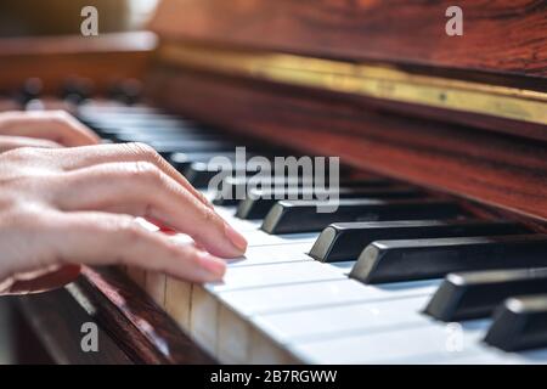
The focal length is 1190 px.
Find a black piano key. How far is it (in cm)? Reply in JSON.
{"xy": [398, 230], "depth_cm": 42.1}
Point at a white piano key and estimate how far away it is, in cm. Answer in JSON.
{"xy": [319, 296], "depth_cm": 37.2}
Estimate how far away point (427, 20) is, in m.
0.501
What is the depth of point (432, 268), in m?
0.396
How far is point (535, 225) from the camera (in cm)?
43.8
